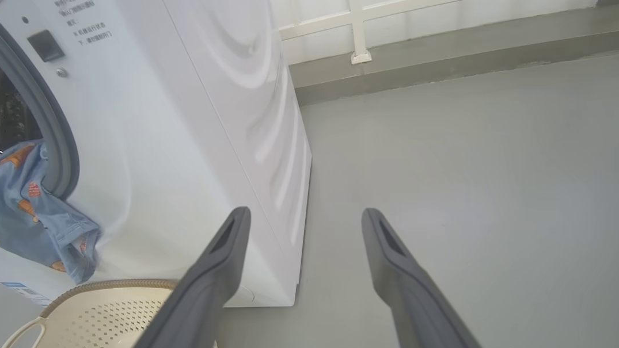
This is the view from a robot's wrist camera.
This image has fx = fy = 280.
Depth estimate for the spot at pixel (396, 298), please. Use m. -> 0.075 meters
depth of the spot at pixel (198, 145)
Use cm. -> 26.2 centimeters
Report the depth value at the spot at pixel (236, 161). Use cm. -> 32.7 centimeters
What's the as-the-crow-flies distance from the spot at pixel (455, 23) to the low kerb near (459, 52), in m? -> 0.226 meters
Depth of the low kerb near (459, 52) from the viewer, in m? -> 1.002 meters
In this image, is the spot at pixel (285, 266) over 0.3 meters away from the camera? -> Yes
